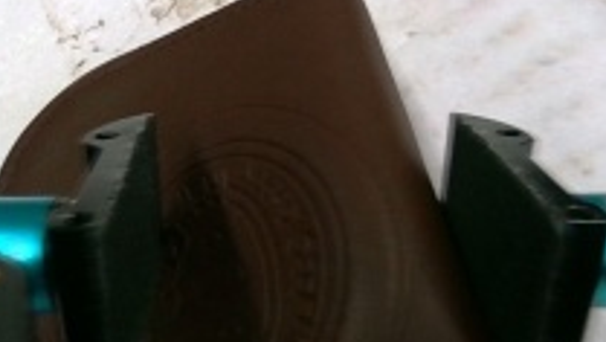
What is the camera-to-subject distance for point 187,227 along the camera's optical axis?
0.11 meters

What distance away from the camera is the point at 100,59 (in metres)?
0.16

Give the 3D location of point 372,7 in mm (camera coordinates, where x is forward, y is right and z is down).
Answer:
(160, 17, -40)

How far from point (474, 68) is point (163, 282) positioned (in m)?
0.09

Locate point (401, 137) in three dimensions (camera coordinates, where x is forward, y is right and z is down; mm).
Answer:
(111, 17, -6)

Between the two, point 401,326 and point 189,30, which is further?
point 189,30

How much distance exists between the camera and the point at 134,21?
0.552 ft

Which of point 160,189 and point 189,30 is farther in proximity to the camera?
point 189,30

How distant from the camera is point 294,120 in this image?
0.11m

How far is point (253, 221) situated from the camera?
0.348ft

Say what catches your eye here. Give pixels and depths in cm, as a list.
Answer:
- pouch (291, 285): 9.9 cm

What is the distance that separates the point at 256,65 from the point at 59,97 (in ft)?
0.18

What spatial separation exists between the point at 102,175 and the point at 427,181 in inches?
2.13

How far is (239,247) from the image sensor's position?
0.10 m

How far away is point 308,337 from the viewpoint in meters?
0.10

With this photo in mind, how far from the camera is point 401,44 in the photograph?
15.3 centimetres

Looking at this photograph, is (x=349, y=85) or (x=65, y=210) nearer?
(x=65, y=210)
